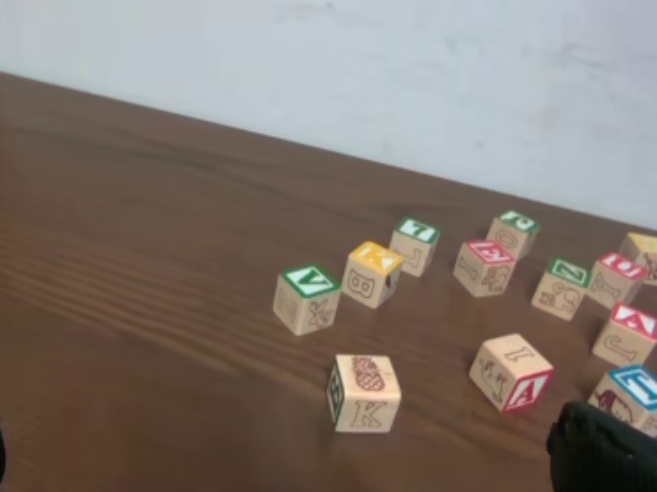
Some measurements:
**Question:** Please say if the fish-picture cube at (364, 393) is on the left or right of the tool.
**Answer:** Right.

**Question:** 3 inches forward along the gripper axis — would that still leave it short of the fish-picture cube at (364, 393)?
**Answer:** Yep.

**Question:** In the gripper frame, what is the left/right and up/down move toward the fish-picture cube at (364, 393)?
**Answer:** Right by 1.9 inches, down by 5.1 inches.

